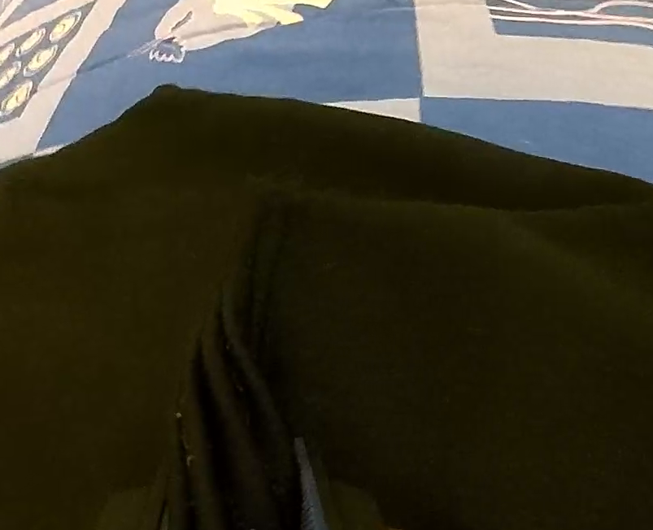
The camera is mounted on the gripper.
Q1. Depth of the pants at (564, 368) from the viewer? Round it.
A1. 0.12 m.

Q2. Which one is more in the foreground, the spot at (396, 218) or the spot at (598, 60)?
A2. The spot at (396, 218).

Q3. Can you tell me which is farther away, the spot at (324, 398) or the spot at (83, 225)?
A3. The spot at (83, 225).

Q4. depth of the spot at (646, 152)
Round it.
A4. 0.17 m.

Q5. Depth of the spot at (480, 20) from the viewer? Round it.
A5. 0.23 m.

Q6. What depth does the camera see the spot at (219, 246) at? Round it.
A6. 0.17 m.

Q7. Any idea how far the pants at (564, 368) is from the spot at (480, 20)? Round it.
A7. 0.19 m.

